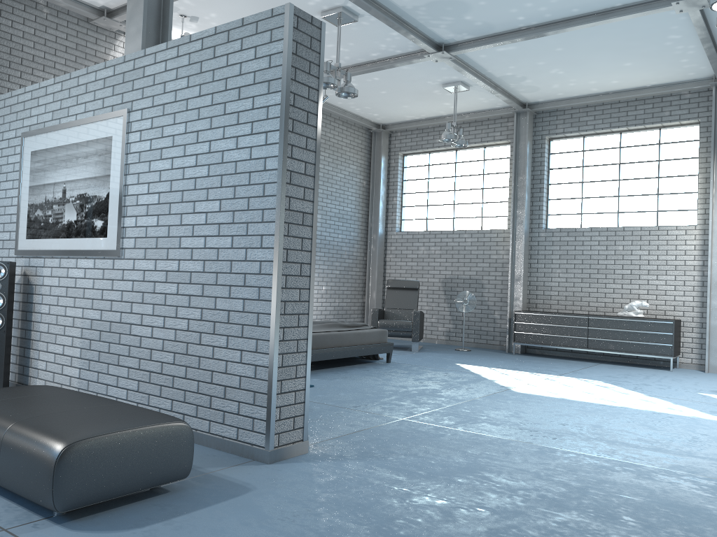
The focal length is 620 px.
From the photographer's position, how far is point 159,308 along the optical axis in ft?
12.9

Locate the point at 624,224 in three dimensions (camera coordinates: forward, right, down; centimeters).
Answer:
(941, 404, -67)

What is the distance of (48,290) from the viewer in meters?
4.77

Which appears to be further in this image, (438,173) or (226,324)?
(438,173)

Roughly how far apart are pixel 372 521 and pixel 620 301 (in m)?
7.68

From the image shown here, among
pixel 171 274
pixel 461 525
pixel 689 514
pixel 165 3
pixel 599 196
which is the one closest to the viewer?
pixel 461 525

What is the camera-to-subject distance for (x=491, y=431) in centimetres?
429

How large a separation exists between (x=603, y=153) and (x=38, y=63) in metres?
7.84

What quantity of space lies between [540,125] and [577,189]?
1.21 metres

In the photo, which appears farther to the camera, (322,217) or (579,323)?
(322,217)

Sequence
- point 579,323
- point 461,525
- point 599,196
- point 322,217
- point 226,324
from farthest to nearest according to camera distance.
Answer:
point 322,217, point 599,196, point 579,323, point 226,324, point 461,525

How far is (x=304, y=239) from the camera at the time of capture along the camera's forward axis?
352cm

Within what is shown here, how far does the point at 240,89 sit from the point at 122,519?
234 centimetres

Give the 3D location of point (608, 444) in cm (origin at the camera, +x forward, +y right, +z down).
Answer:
(407, 164, 116)

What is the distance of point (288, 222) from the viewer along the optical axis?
3.41 m

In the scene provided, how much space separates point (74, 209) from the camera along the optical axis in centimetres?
457

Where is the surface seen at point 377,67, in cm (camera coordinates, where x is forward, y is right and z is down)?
(828, 26, -268)

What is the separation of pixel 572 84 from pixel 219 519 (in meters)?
8.28

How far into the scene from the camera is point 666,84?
8743mm

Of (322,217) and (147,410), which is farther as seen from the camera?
(322,217)

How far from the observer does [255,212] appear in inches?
137

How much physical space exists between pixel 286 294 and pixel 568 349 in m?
7.30

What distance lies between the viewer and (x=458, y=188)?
437 inches
